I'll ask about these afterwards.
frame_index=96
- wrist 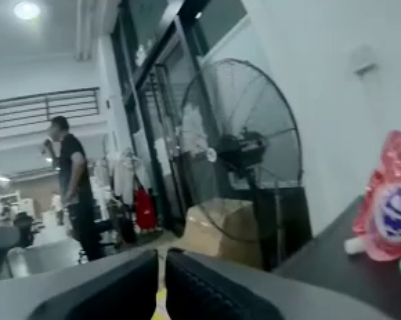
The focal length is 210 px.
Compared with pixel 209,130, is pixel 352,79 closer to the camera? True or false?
true

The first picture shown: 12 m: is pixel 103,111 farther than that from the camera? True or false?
false

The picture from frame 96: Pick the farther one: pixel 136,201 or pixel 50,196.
pixel 50,196

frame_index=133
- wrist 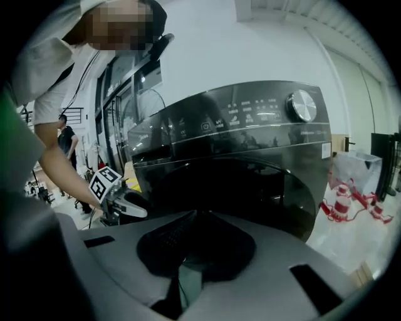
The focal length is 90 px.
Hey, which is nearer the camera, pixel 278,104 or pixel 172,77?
pixel 278,104

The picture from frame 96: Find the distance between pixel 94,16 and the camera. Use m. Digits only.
3.87

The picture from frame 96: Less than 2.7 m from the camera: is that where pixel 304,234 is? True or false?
true

